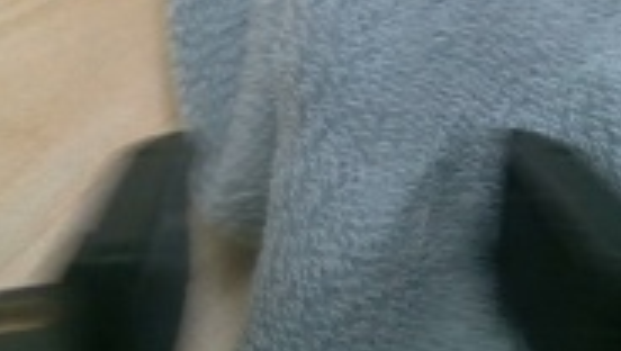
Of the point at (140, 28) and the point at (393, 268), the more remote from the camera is the point at (140, 28).
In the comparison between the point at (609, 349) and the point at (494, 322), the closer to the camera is the point at (609, 349).
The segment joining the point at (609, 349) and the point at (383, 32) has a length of 0.056 m.
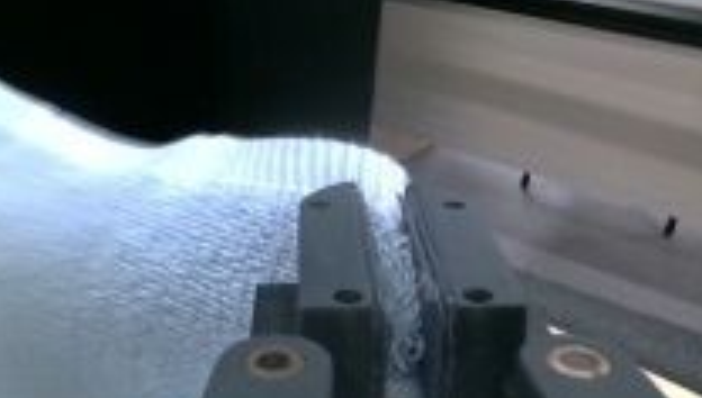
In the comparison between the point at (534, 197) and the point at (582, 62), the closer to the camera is the point at (582, 62).
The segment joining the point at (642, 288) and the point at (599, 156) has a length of 0.352 m.
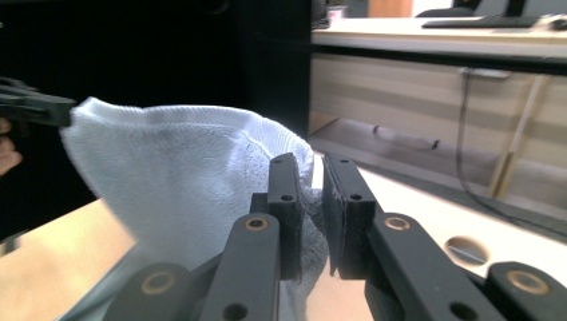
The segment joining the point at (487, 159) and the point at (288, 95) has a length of 1.218 m.
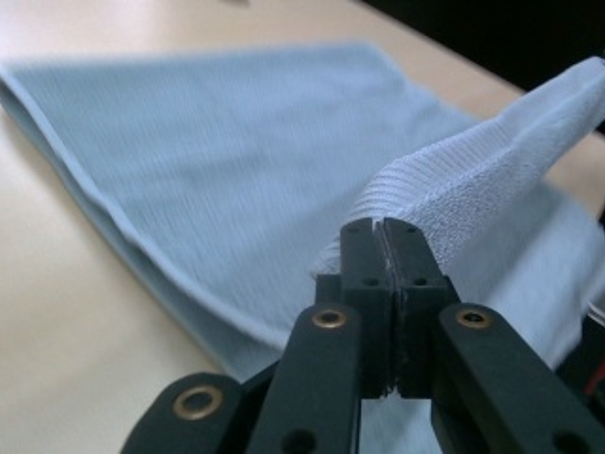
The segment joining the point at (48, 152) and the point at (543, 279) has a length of 0.336 m.
